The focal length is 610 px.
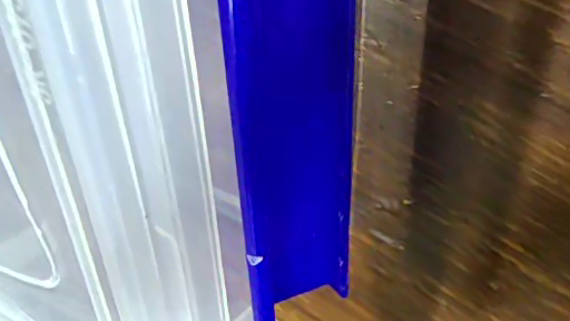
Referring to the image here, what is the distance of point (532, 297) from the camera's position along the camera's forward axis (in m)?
0.145

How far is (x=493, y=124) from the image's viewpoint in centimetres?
13.3

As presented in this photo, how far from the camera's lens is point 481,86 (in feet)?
0.431

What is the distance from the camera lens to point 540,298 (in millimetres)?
143

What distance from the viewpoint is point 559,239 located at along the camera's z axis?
0.436ft

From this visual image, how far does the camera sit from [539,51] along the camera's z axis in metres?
0.120

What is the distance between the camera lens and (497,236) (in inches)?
5.68

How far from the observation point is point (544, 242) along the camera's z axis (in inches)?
5.35
